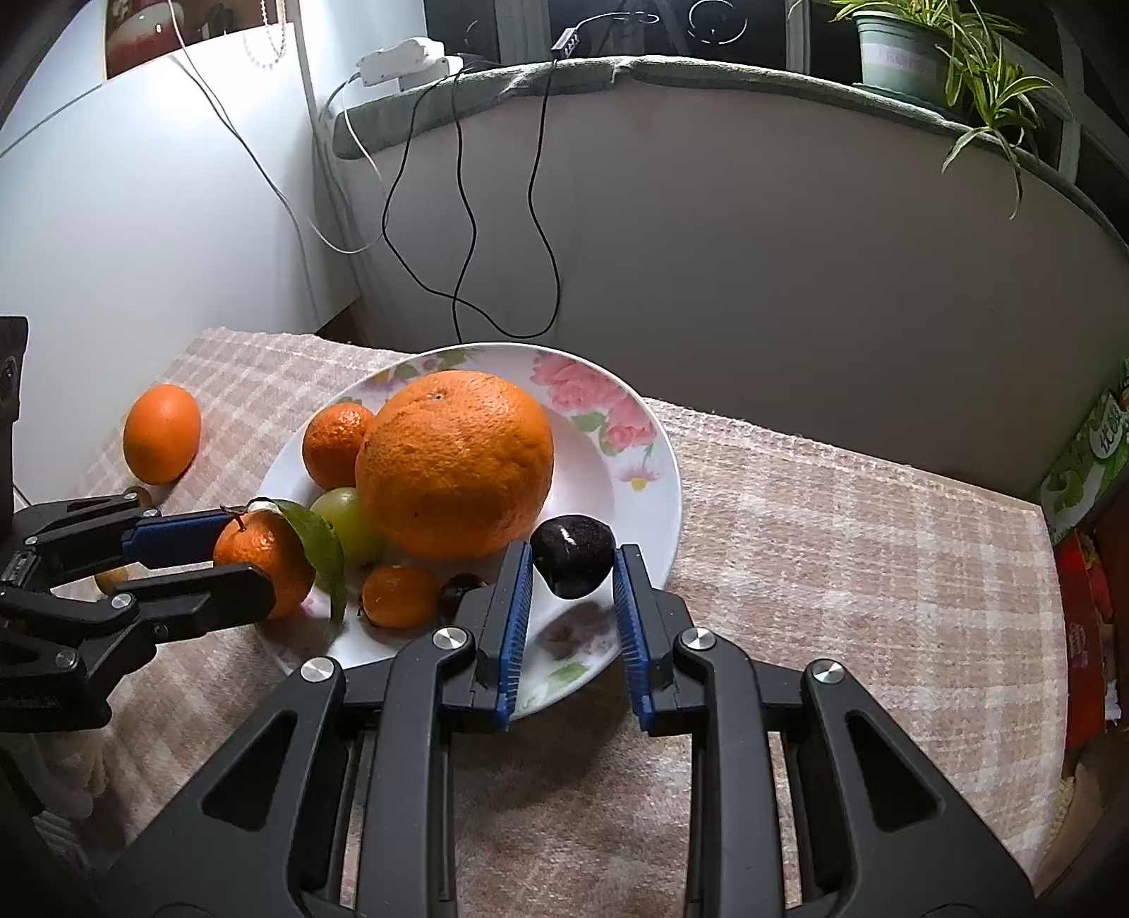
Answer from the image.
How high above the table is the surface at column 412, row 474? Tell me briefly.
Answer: Its height is 60 millimetres.
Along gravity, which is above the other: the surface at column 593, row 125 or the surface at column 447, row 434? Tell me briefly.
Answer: It's the surface at column 593, row 125.
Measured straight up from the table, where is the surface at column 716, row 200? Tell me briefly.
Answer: It's 40 millimetres up.
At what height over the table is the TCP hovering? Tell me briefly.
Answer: The drop is 34 millimetres.
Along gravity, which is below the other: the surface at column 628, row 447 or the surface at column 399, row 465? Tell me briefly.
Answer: It's the surface at column 628, row 447.
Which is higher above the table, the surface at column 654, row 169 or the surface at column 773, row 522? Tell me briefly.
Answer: It's the surface at column 654, row 169.
